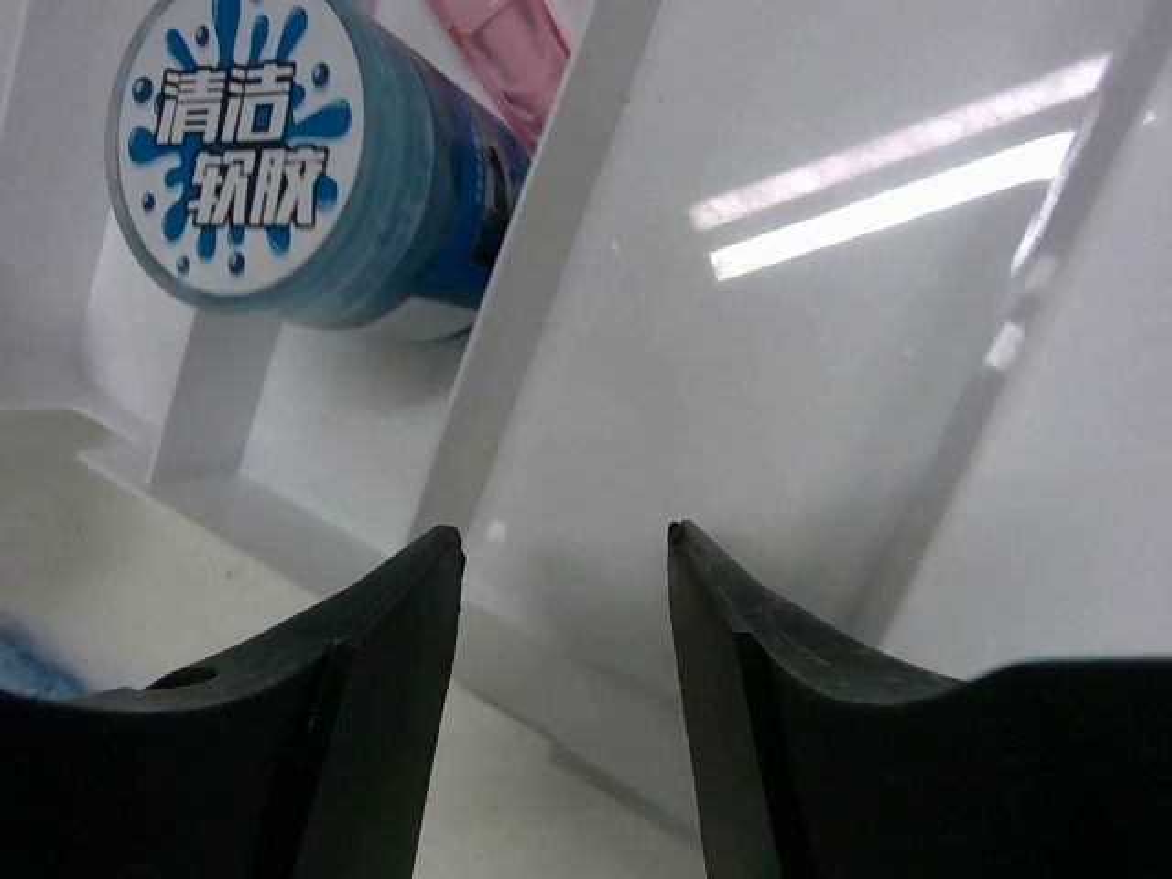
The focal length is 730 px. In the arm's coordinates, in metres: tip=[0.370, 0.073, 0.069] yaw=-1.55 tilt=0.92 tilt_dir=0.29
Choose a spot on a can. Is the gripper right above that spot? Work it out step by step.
Can: pixel (238, 147)
Where the gripper would land: (620, 519)
Error right in the picture ≈ -0.048 m
Error up in the picture ≈ 0.074 m
Picture right, in the arm's axes = (cos(yaw), sin(yaw)) = (cos(-1.55), sin(-1.55)) = (0.021, -1.000)
Picture up, in the arm's axes = (-sin(yaw), cos(yaw)) = (1.000, 0.021)
Move = error right × picture right + error up × picture up = -0.048 × (0.021, -1.000) + 0.074 × (1.000, 0.021) = (0.073, 0.050) m
New position = tip + move = (0.370, 0.073) + (0.073, 0.050) = (0.443, 0.123) m
Length of the move = √(0.073² + 0.050²) = 0.088 m
Lined up (within 0.02 m)? 0.088 ≥ 0.02, so no
